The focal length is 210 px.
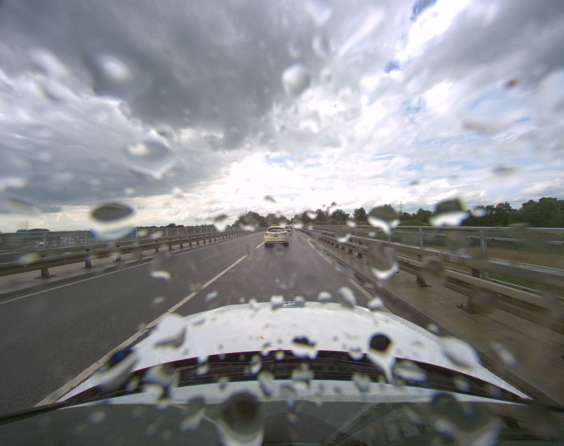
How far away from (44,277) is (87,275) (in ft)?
3.00

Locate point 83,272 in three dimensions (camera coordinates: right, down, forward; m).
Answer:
(-6.61, 1.64, 6.90)

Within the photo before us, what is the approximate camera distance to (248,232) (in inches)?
1507

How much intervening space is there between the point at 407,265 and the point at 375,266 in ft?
7.08

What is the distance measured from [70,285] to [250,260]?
5.46 metres

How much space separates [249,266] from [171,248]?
7694 mm

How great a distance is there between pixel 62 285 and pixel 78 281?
309mm

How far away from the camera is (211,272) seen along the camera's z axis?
6.85 m

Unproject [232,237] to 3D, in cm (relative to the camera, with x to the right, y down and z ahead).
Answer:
(-662, 190, 2605)

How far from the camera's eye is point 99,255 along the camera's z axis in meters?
7.76

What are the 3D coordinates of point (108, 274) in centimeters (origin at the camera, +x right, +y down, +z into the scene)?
(-566, 167, 672)

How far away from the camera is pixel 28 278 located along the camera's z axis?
19.8 feet

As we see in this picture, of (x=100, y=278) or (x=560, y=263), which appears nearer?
(x=100, y=278)

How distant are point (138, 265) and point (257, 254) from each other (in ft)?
16.4

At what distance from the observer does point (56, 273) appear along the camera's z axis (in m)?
6.72

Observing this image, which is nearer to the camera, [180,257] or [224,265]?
[224,265]

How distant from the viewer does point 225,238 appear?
79.4ft

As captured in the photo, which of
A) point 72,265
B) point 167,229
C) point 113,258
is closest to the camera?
point 72,265

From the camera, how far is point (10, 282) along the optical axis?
5605 millimetres

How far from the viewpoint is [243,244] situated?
16.8m

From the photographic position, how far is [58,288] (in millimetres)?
5347

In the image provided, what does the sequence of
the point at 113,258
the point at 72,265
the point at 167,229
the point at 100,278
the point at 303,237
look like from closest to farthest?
the point at 100,278
the point at 72,265
the point at 113,258
the point at 167,229
the point at 303,237

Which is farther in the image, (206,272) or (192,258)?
(192,258)
